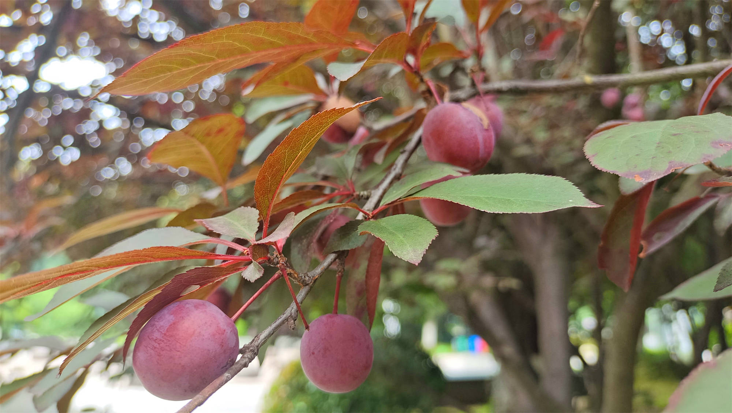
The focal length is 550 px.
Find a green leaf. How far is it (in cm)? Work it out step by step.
Location: (508, 192)
Edge pixels: (412, 194), (599, 205)
Size in pixels = sqrt((599 - 412)**2 + (205 - 194)**2) = 187 px
Real size ~ 5.3 cm
Distance from the camera = focal length * real size / size in pixels = 550 * 5.3 / 187 = 15.6 cm
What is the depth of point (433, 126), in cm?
20.5
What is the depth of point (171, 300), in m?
0.154
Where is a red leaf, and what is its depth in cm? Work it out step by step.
Location: (223, 54)
Edge pixels: (100, 91), (344, 36)
Size in pixels = sqrt((344 - 100)**2 + (91 - 36)**2) = 250 px
Real size ~ 8.1 cm
Distance from the camera = focal length * real size / size in pixels = 550 * 8.1 / 250 = 17.8 cm
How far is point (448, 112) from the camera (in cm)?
20.5
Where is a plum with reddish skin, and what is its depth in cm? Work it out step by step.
Location: (184, 348)
Edge pixels: (140, 380), (227, 317)
Size in pixels = sqrt((227 - 140)**2 + (380 - 317)**2) = 107 px
Real size ~ 2.8 cm
Distance from the camera = focal length * real size / size in pixels = 550 * 2.8 / 107 = 14.4 cm
